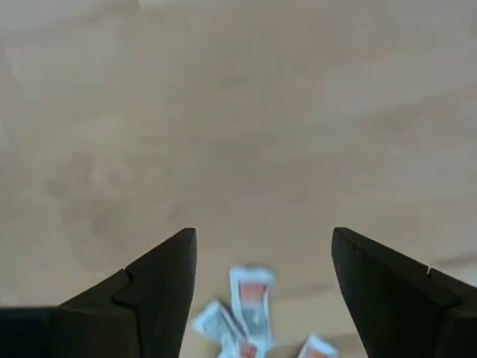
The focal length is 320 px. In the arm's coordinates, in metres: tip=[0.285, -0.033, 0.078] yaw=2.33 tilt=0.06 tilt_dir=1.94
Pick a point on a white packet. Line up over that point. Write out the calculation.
White packet: at (251, 279)
Spot straight below the gripper: (243, 163)
Offset right in the image ≈ 0.006 m
Offset up in the image ≈ -0.080 m
Image right, in the arm's axes = (cos(yaw), sin(yaw)) = (cos(2.33), sin(2.33)) = (-0.688, 0.725)
Image up, in the arm's axes = (-sin(yaw), cos(yaw)) = (-0.725, -0.688)
Move = offset right × image right + offset up × image up = 0.006 × (-0.688, 0.725) + (-0.080) × (-0.725, -0.688) = (0.054, 0.059) m
Target = tip + move = (0.285, -0.033) + (0.054, 0.059) = (0.339, 0.026) m
Length of the move = √(0.054² + 0.059²) = 0.080 m
Lined up before moving (within 0.02 m)? 0.080 ≥ 0.02, so no
